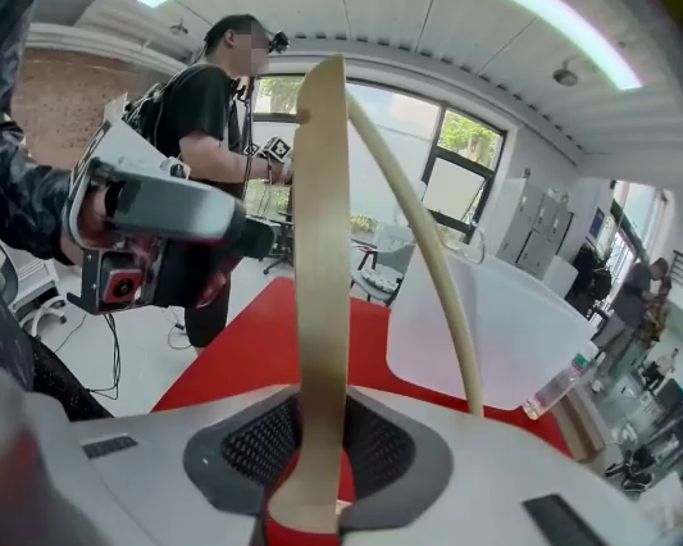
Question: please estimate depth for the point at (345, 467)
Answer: 17.6 cm

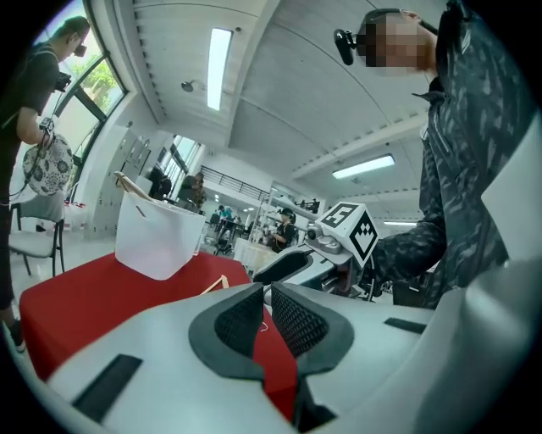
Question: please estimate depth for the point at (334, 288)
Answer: 17.3 cm

